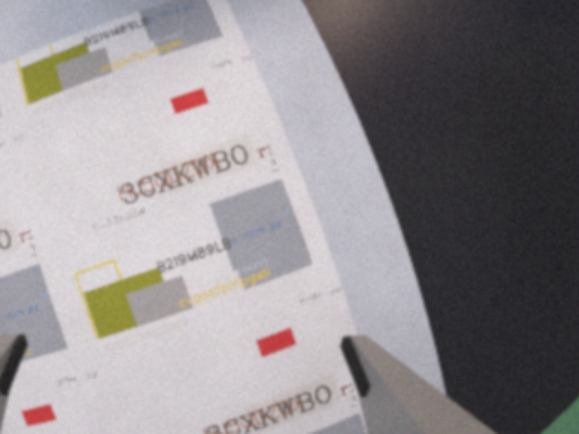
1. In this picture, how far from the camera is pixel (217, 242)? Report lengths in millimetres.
214 millimetres
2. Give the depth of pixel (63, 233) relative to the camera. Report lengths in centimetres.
20 centimetres
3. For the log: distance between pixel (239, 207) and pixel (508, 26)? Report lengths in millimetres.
237 millimetres
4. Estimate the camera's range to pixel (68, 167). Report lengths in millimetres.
203 millimetres
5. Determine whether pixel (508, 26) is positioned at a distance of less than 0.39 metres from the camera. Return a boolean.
true
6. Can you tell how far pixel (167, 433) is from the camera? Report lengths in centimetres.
20 centimetres
